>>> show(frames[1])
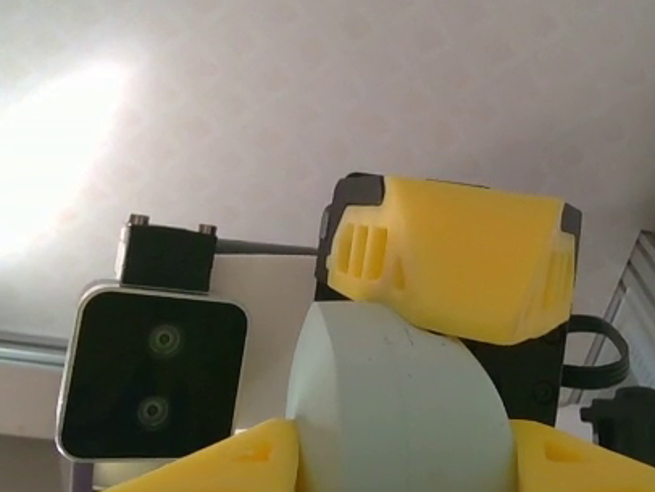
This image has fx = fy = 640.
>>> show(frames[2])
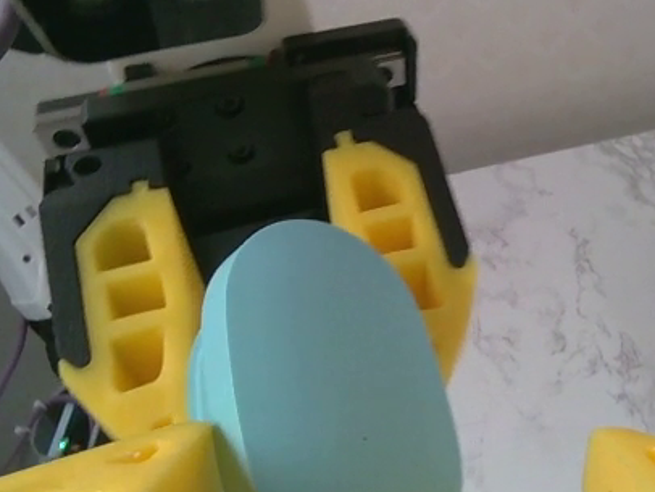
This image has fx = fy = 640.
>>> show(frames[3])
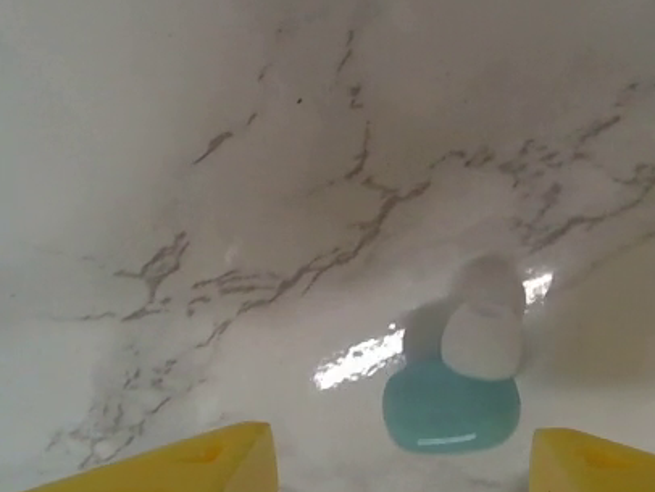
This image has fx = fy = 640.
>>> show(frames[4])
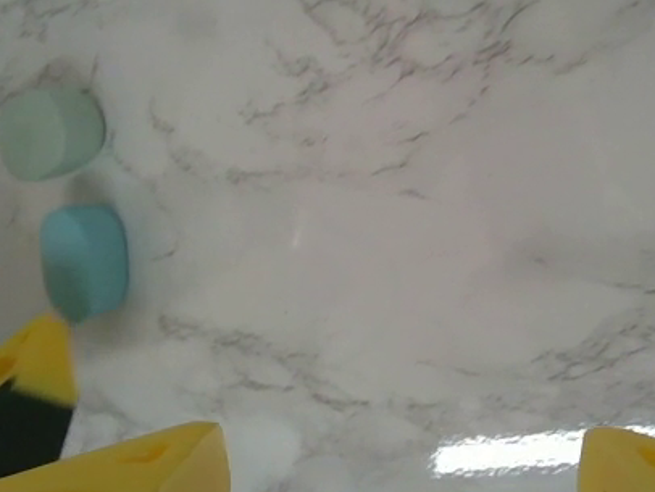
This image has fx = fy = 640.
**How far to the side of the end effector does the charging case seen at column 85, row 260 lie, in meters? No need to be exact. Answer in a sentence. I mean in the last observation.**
It comes to 0.15 m to the left.

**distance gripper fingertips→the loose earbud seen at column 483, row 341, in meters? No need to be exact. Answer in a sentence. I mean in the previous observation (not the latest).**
That's about 0.02 m.

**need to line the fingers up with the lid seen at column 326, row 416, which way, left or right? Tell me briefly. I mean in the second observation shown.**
Easy: left.

